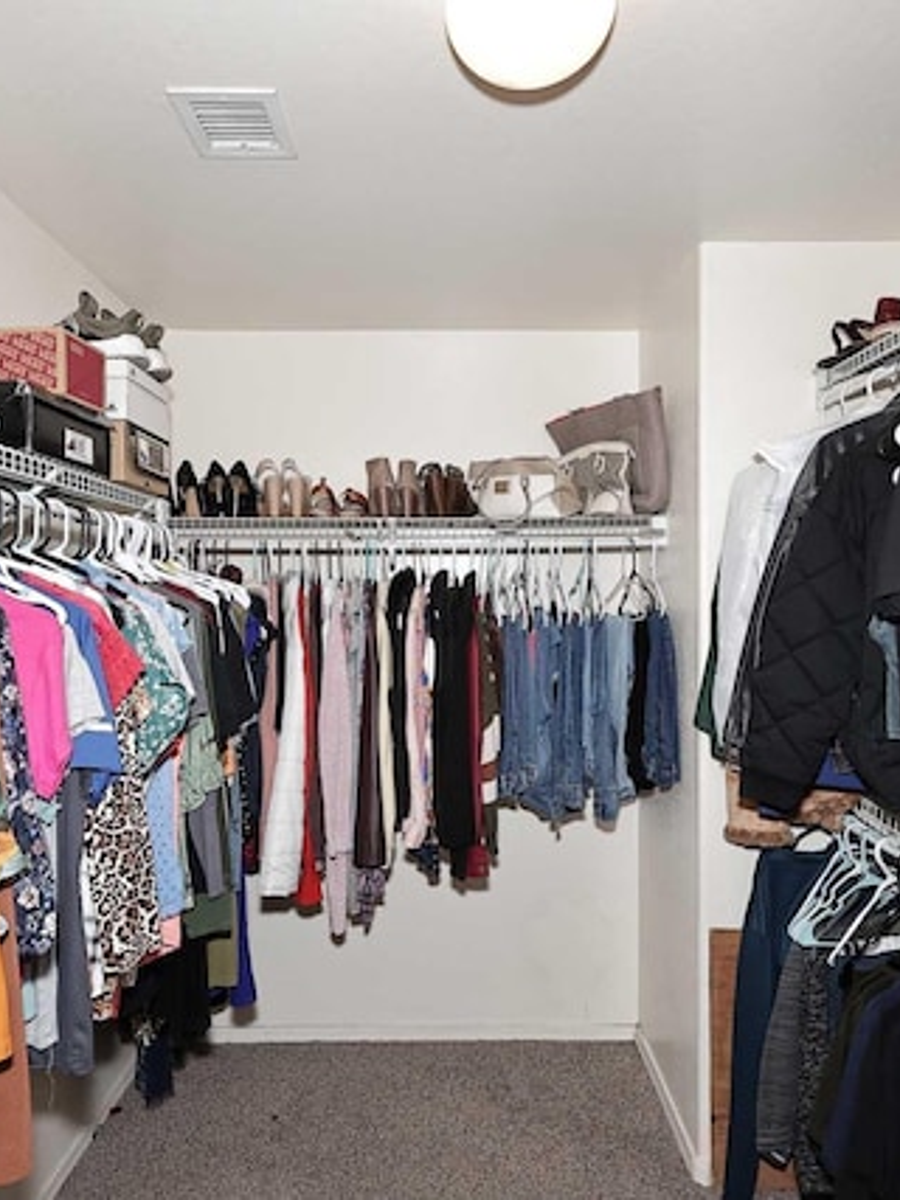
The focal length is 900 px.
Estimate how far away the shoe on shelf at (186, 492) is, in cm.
285.4
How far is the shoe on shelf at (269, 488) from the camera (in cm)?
282.4
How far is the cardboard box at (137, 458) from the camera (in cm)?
225.4
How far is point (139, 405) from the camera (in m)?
2.209
